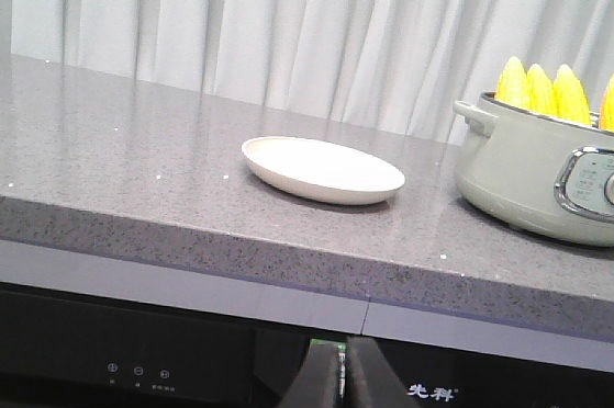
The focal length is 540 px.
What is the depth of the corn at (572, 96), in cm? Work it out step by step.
True size ≈ 4.4 cm
Opposite edges: (553, 99), (586, 94)
Apparent size = √((586 − 553)² + (99 − 94)²) = 33 px
Depth = focal length × true size ÷ apparent size = 540 × 4.4 ÷ 33 = 72.0 cm
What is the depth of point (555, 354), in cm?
55.0
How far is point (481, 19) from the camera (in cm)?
102.9
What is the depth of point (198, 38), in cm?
101.6
